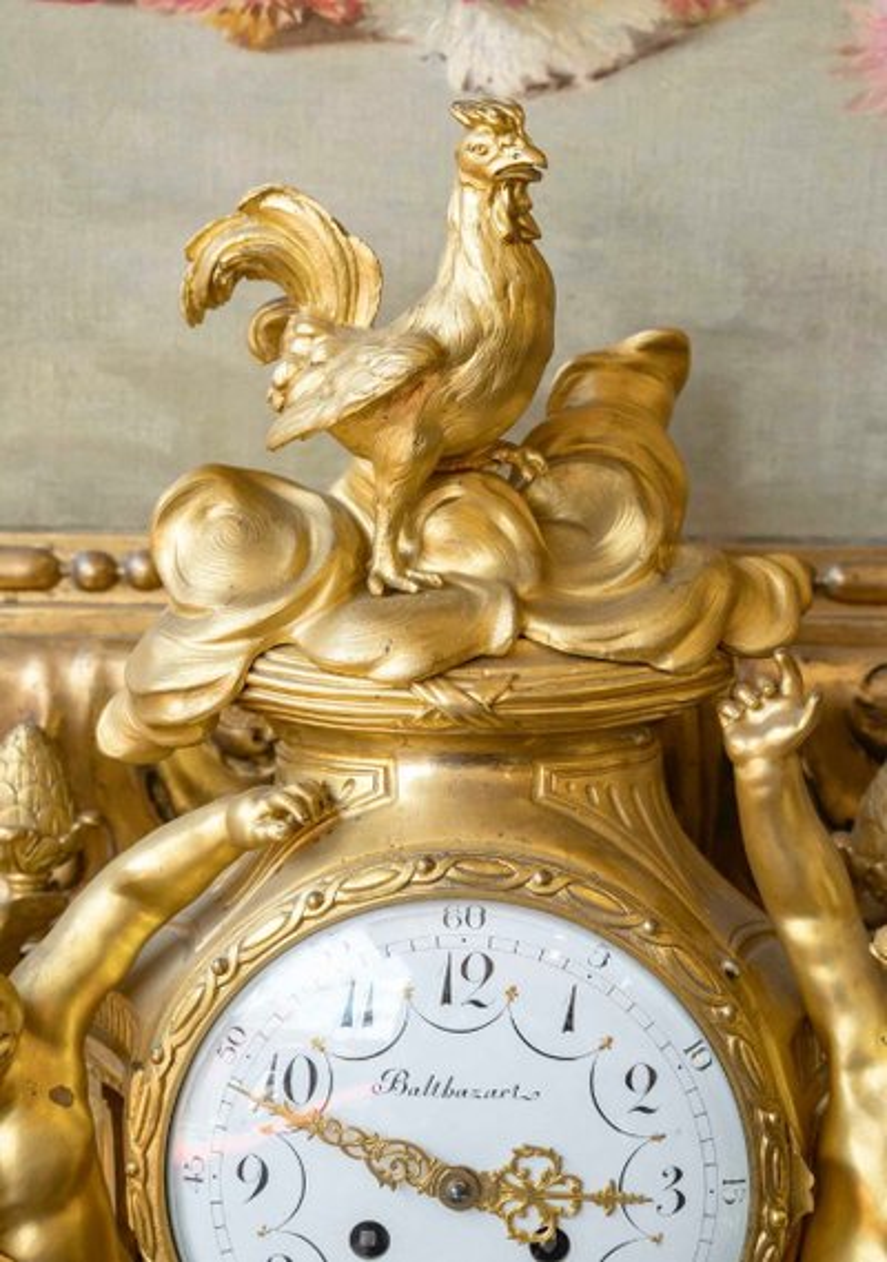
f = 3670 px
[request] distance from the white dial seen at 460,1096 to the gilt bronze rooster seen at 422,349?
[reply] 166 mm
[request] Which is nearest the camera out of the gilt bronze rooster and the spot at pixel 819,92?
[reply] The gilt bronze rooster
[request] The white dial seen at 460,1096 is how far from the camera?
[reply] 815 mm
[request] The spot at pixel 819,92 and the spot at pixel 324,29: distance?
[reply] 130 mm
